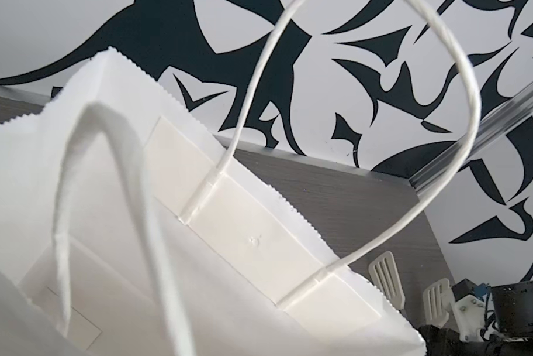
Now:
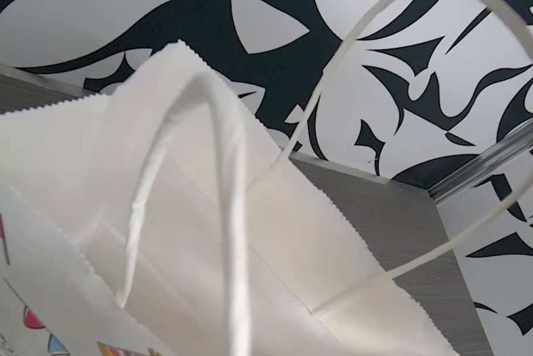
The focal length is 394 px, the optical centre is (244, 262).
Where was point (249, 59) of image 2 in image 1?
[217, 59]
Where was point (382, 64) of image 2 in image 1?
[352, 56]
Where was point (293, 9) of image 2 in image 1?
[257, 6]
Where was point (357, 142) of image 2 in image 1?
[334, 136]
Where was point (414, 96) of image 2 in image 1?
[386, 87]
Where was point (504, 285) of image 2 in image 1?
[486, 269]
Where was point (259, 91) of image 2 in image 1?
[230, 90]
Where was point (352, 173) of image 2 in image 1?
[331, 167]
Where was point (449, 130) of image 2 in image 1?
[424, 118]
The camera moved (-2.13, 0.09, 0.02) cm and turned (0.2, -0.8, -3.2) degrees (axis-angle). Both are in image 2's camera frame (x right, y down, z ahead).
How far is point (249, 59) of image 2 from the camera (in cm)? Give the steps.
Match in image 1: (217, 59)
Lens distortion: small, but non-square pixels can throw off triangulation
Estimated depth: about 51.6 cm
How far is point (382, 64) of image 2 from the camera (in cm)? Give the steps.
Match in image 1: (352, 56)
Lens distortion: small, but non-square pixels can throw off triangulation
Estimated depth: about 56.7 cm
